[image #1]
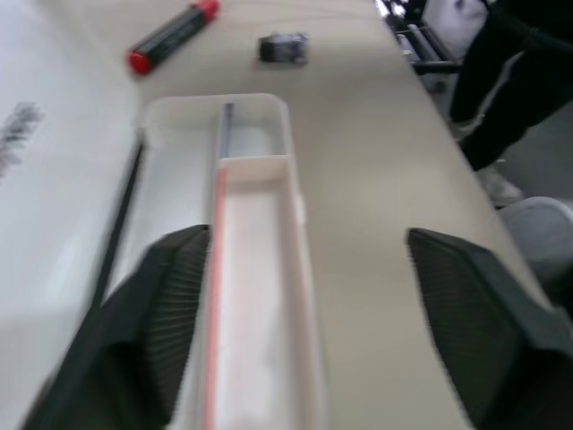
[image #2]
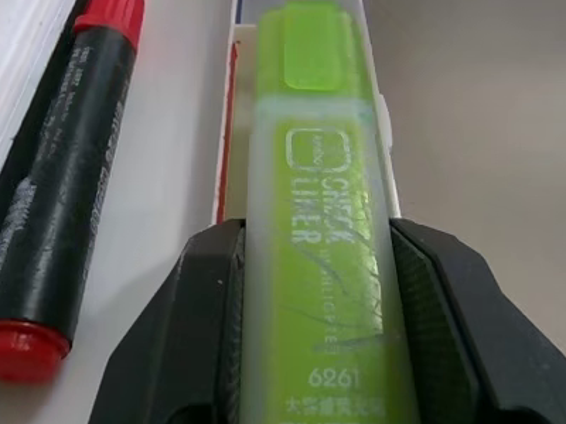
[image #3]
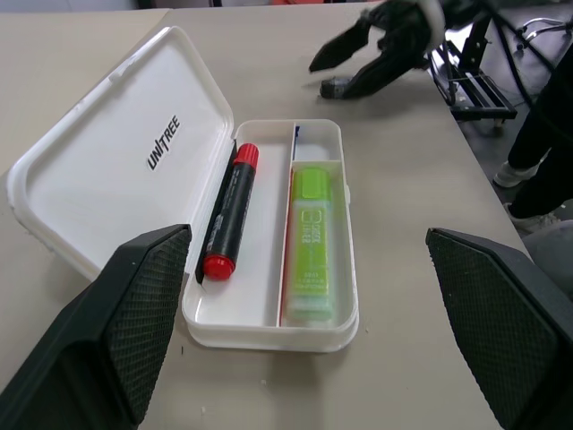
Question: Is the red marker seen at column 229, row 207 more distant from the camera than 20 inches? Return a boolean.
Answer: False

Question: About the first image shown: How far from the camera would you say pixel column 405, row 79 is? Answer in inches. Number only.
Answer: 10.5

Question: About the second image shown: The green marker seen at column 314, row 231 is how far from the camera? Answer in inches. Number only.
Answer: 3.5

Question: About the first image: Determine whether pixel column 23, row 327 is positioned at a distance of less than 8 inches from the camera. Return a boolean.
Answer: True

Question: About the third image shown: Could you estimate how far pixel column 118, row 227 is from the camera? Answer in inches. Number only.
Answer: 5.8

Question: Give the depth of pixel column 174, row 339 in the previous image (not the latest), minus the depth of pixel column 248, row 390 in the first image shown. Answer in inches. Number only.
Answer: -2.2

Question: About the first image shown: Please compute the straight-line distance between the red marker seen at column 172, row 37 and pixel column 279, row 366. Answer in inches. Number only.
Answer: 10.4

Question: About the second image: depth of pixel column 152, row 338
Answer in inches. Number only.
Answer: 2.6

